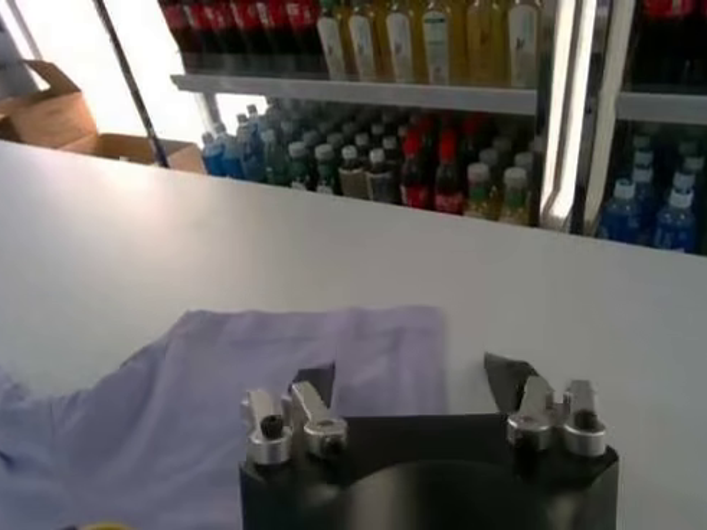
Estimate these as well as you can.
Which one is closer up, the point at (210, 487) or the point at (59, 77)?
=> point at (210, 487)
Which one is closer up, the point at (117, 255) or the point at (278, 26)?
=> point at (117, 255)
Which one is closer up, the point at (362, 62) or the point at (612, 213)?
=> point at (612, 213)
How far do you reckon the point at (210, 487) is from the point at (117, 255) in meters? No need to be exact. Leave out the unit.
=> 0.23
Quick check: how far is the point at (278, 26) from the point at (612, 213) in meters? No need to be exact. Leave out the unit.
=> 0.71
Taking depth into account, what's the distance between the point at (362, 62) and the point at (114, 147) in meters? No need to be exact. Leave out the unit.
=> 2.14
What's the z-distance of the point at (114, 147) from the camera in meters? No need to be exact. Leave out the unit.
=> 2.61
